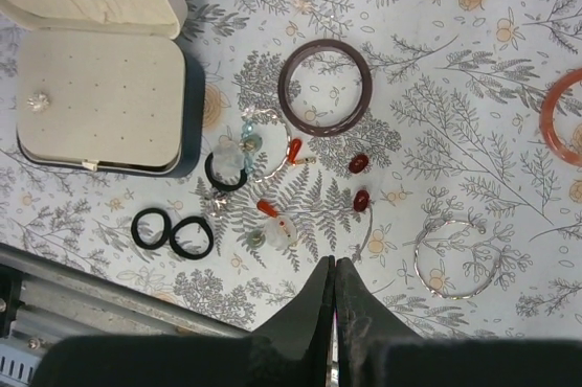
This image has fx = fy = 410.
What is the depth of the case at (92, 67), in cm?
35.1
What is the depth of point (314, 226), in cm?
35.0
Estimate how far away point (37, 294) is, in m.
0.400
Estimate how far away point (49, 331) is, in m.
0.401
